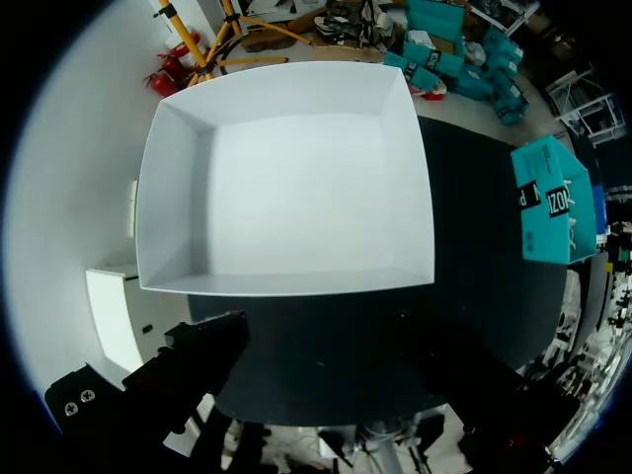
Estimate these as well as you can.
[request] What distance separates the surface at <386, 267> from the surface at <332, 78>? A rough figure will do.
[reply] Estimated: 317 mm.
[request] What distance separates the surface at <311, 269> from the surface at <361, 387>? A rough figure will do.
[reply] Estimated: 274 mm.
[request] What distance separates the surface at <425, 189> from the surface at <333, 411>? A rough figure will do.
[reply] Estimated: 467 mm.
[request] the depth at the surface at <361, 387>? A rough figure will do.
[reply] It's roughly 350 mm from the lens.
